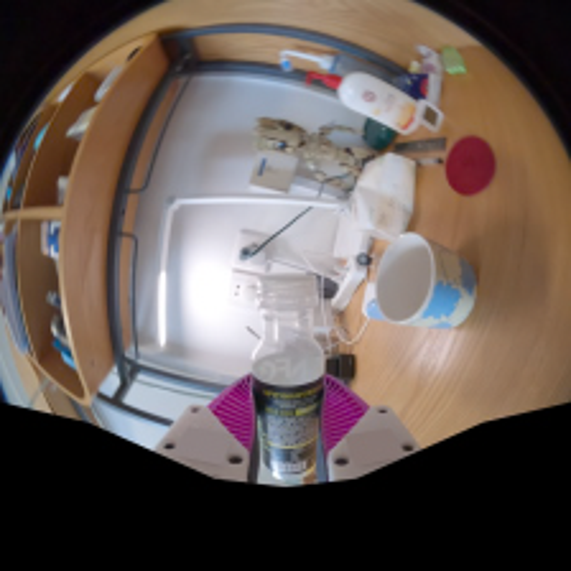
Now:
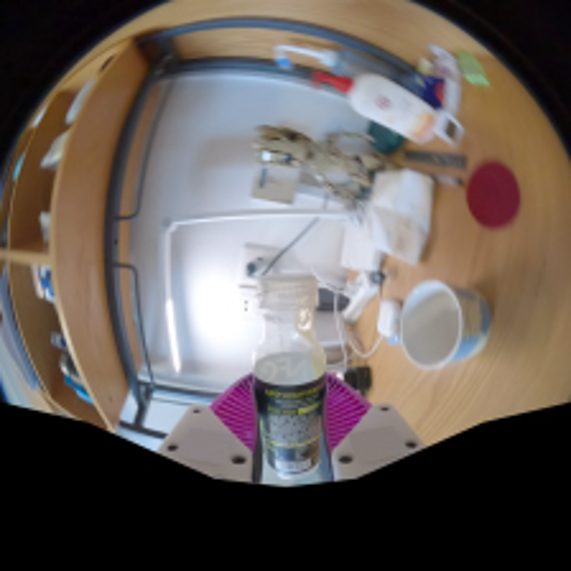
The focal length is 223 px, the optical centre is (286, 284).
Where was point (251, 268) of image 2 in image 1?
[244, 253]
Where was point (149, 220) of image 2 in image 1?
[155, 201]
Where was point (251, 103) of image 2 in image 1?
[257, 102]
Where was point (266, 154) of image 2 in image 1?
[263, 140]
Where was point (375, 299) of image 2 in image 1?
[362, 285]
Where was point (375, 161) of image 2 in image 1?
[365, 153]
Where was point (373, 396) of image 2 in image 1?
[357, 386]
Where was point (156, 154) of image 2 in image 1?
[169, 142]
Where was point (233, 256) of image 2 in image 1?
[229, 239]
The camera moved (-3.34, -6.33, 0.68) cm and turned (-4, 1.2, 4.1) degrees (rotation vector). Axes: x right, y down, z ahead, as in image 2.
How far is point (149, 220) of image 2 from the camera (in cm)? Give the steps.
In image 1: (155, 201)
Lens distortion: too large to triangulate
Estimated depth ≈ 41.4 cm
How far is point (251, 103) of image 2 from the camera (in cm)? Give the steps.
In image 1: (257, 102)
Lens distortion: too large to triangulate
Estimated depth ≈ 36.4 cm
